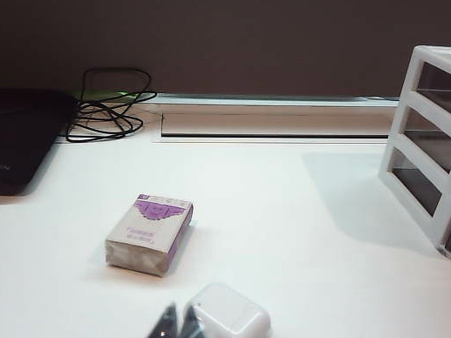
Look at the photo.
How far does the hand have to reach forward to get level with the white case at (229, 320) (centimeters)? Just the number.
11.8
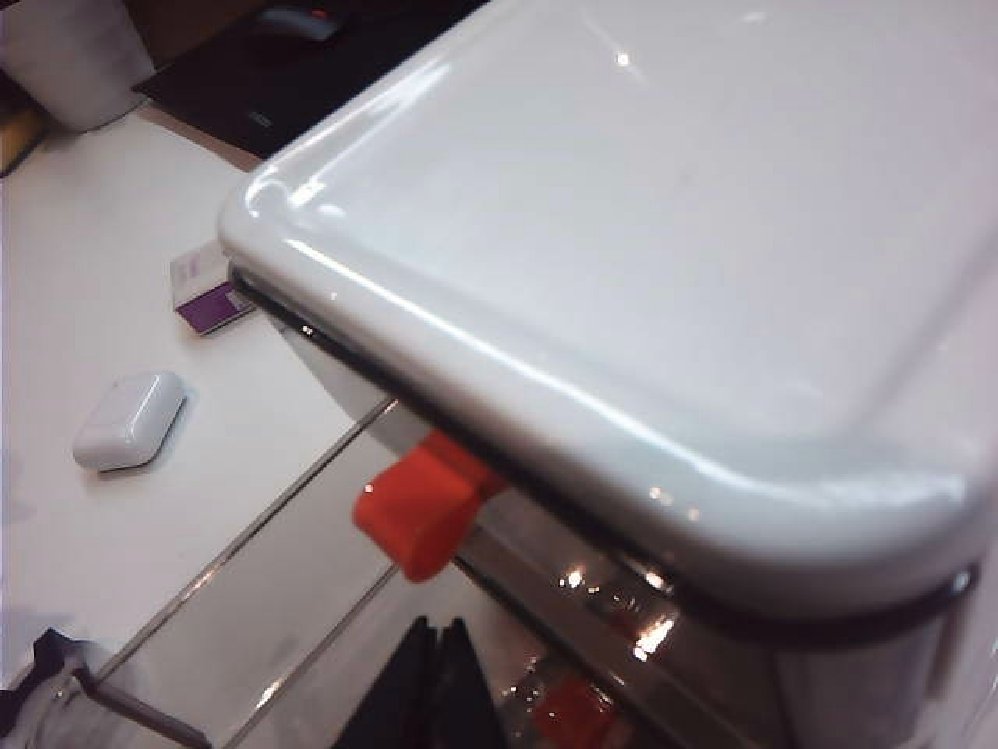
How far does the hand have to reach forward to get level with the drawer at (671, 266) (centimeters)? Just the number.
1.5
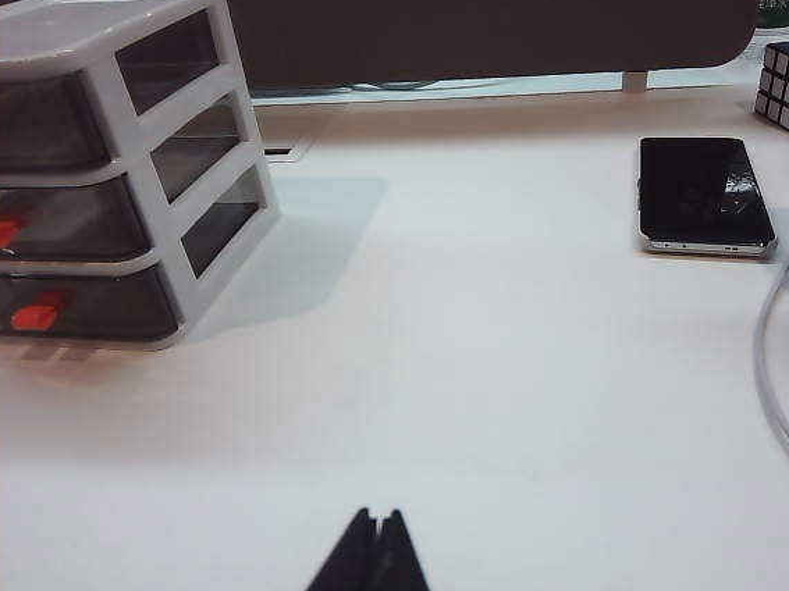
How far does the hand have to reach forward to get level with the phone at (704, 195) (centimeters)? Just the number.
34.4
